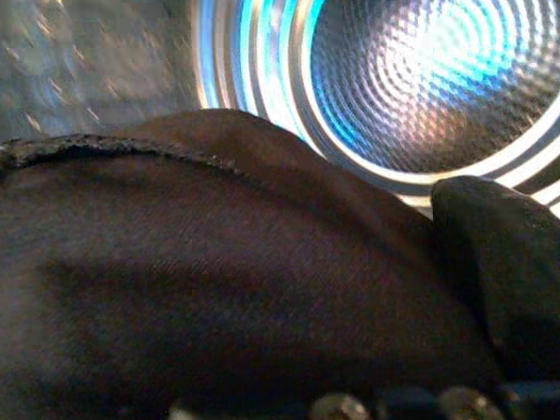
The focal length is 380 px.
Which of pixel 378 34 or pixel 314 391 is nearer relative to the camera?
pixel 314 391

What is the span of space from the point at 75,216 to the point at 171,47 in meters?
0.463

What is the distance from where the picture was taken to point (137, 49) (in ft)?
1.459

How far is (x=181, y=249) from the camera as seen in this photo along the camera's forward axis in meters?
0.066

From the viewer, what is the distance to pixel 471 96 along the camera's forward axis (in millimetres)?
418

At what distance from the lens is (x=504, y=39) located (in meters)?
0.384

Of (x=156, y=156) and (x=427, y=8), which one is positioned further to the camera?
(x=427, y=8)

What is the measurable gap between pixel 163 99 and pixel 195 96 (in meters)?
0.045

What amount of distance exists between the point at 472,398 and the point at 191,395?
4.5 centimetres

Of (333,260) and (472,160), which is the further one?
(472,160)

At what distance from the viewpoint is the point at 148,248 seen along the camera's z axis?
0.066 m

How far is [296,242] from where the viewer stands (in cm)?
7.0

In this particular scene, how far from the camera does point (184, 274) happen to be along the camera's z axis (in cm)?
6.5

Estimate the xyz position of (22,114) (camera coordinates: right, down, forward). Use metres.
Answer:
(-0.259, -0.096, 0.380)

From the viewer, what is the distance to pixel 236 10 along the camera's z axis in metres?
0.479

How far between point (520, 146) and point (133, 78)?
44.0 centimetres

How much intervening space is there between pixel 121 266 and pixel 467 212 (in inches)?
2.78

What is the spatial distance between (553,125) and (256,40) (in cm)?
36.0

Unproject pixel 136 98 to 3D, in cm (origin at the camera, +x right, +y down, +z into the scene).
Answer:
(-16.9, -13.2, 44.7)

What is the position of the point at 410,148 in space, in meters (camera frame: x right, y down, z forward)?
(0.163, -0.077, 0.469)

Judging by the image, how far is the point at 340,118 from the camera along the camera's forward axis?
509 millimetres
